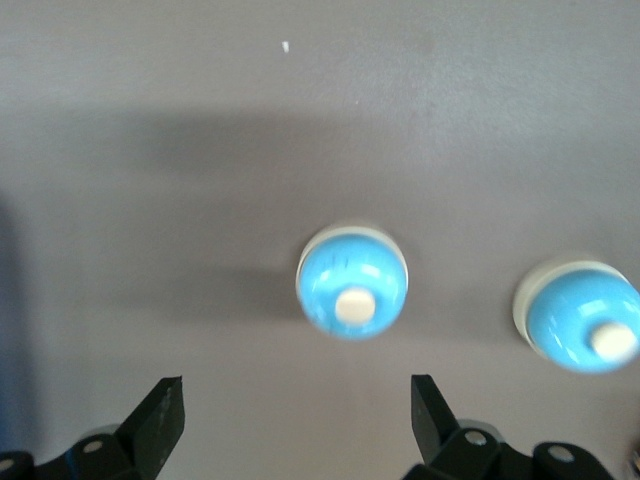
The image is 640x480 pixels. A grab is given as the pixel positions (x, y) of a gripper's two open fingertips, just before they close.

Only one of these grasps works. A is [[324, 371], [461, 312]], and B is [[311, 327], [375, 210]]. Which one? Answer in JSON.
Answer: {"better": "B", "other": "misses"}

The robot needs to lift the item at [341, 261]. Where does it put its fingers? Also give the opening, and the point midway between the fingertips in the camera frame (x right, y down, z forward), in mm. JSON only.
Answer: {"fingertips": [[281, 281], [422, 272]], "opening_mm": 77, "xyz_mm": [16, 19, 212]}

